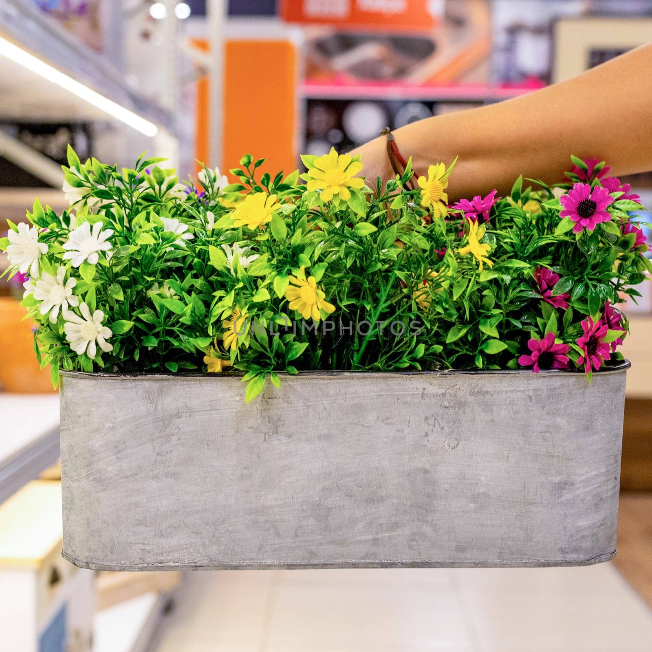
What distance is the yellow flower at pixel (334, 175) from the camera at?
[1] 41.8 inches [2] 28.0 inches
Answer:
[2] 28.0 inches
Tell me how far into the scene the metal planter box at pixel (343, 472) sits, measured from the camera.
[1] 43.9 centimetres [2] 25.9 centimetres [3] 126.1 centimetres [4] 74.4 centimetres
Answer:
[4] 74.4 centimetres
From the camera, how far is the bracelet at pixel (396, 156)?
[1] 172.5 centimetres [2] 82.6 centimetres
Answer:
[2] 82.6 centimetres
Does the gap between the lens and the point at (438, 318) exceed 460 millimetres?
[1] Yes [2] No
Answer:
[1] Yes
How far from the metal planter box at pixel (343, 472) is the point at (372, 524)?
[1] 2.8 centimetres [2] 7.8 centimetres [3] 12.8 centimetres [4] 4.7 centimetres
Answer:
[4] 4.7 centimetres
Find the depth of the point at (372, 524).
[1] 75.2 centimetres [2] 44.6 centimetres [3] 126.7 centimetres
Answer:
[1] 75.2 centimetres
